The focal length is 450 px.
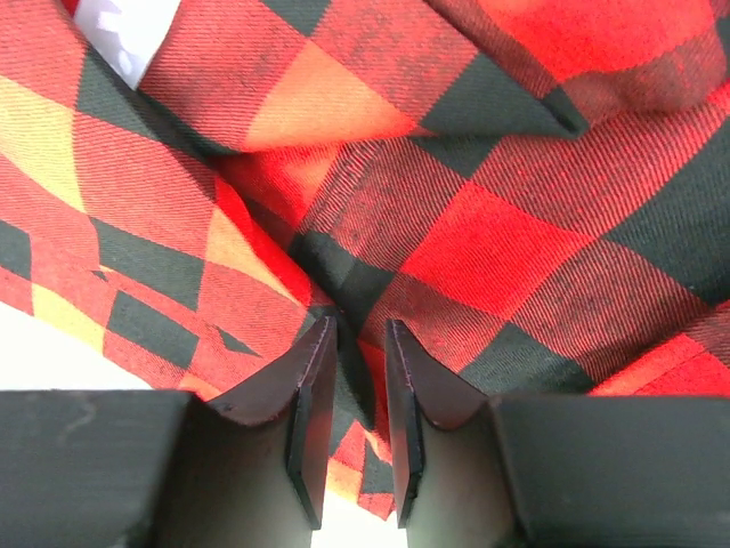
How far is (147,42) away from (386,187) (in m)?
0.076

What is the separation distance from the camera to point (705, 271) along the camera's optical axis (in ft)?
0.377

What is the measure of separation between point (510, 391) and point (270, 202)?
10.7 centimetres

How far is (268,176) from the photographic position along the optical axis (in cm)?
14.2

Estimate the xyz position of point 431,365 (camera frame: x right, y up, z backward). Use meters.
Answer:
(0.014, -0.020, -0.099)

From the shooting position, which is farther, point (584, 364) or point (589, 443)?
point (584, 364)

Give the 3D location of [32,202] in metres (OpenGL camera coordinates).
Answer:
(-0.117, 0.025, -0.155)

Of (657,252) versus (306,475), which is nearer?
(306,475)

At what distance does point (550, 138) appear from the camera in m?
0.112

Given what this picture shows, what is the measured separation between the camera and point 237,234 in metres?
0.132

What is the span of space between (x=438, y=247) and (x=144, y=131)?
0.286ft

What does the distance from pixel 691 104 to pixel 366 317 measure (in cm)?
11.0

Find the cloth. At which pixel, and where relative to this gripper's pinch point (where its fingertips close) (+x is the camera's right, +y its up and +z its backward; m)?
[513, 251], offset (0.045, 0.024, 0.021)

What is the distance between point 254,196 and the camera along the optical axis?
0.149 meters

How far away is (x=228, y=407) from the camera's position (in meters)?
0.073

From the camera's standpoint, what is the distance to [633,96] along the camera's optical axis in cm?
10.0

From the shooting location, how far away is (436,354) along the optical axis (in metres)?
0.163

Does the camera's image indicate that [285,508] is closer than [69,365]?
Yes
